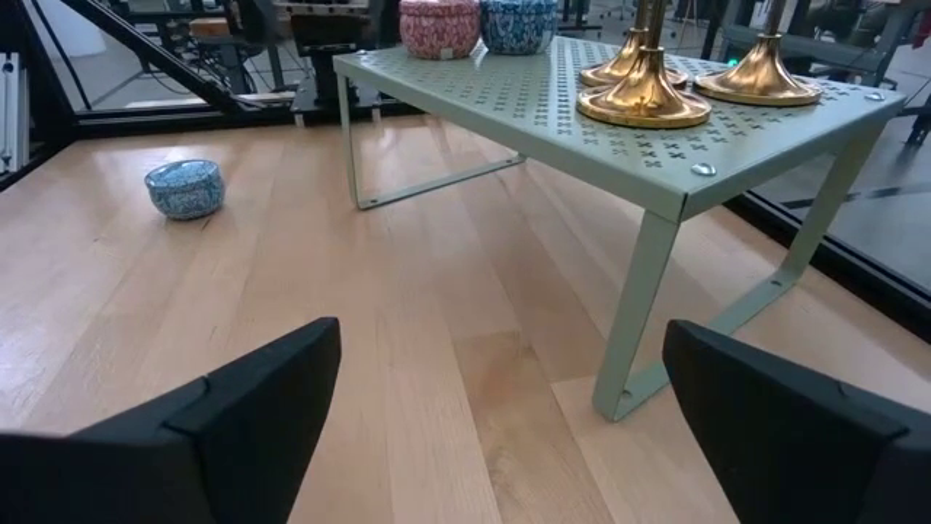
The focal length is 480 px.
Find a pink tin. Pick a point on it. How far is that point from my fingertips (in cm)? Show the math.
Where the fingertips would meet: pixel (510, 343), depth ≈ 10.9 cm
Pink tin: pixel (425, 34), depth ≈ 35.4 cm
Ahead = object depth - fingertip depth = 35.4 - 10.9 = 24.5 cm
Right of the fingertips ≈ -4.0 cm
Down from the fingertips ≈ -19.0 cm
Distance = √(ahead² + right² + down²) = √(24.5² + (-4.0)² + (-19.0)²) = 31.3 cm
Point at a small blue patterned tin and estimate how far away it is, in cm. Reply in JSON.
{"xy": [185, 182], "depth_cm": 41.6}
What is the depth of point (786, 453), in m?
0.072
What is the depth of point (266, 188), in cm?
49.2
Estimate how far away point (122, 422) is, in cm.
6.0
